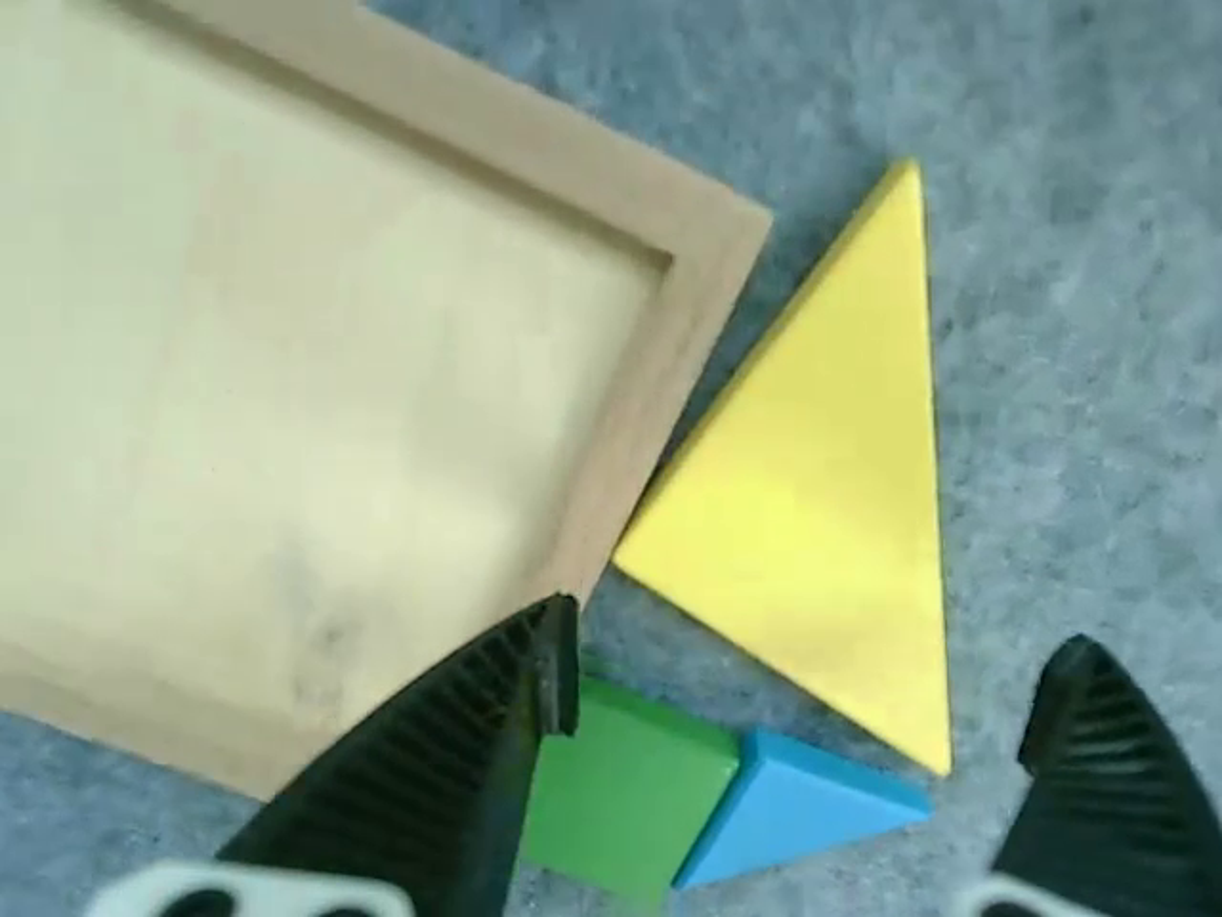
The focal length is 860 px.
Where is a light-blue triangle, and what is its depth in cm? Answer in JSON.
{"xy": [799, 801], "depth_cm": 14.7}
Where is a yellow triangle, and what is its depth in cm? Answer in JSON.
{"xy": [787, 526], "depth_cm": 13.2}
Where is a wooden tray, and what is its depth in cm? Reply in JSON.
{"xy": [363, 323], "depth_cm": 12.6}
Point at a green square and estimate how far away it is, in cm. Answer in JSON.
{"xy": [625, 793], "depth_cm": 14.7}
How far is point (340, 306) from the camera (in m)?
0.125
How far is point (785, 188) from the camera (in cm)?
12.0
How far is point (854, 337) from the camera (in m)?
0.122
